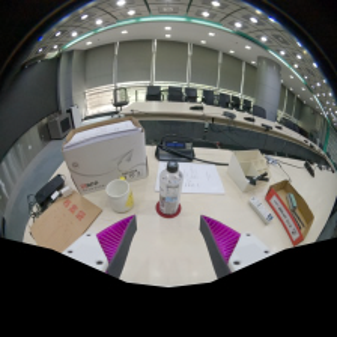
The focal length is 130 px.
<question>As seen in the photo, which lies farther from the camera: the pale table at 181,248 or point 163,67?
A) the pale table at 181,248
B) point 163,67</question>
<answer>B)</answer>
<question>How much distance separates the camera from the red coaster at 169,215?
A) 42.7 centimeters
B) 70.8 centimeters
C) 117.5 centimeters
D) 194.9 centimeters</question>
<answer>A)</answer>
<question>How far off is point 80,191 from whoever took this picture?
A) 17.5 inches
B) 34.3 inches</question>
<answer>A)</answer>
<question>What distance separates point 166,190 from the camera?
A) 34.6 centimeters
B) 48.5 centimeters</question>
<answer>A)</answer>
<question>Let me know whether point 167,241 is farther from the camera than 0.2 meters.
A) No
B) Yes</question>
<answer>B)</answer>
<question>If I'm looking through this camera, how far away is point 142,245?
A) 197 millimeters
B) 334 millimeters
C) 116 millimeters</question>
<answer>B)</answer>
